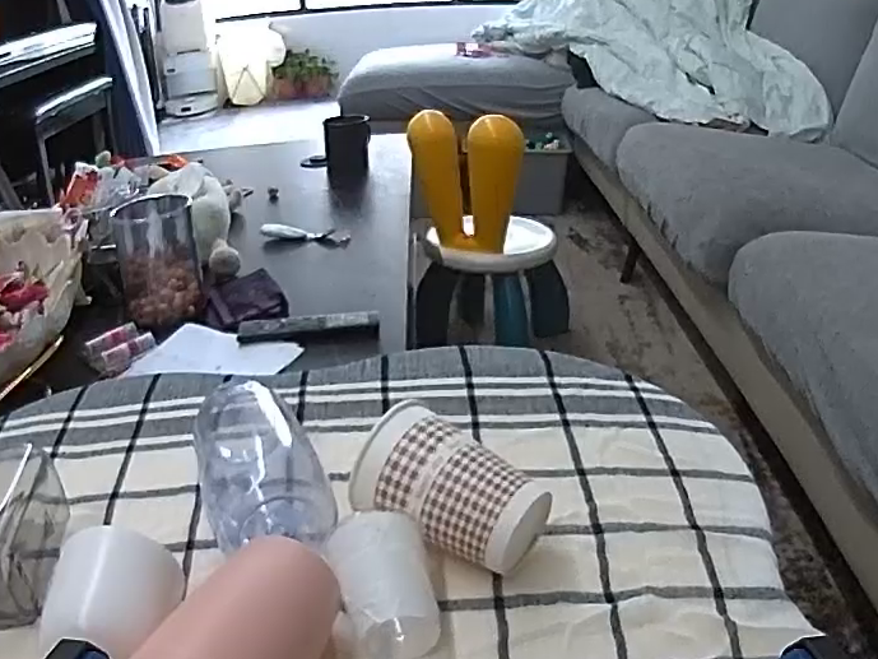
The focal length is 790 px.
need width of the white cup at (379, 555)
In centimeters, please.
4.2 centimeters
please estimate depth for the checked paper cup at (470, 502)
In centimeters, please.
39.4 centimeters
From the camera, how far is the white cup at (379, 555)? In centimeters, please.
37.2 centimeters
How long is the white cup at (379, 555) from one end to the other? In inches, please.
2.9 inches
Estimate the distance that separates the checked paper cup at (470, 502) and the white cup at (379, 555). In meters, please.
0.055 meters
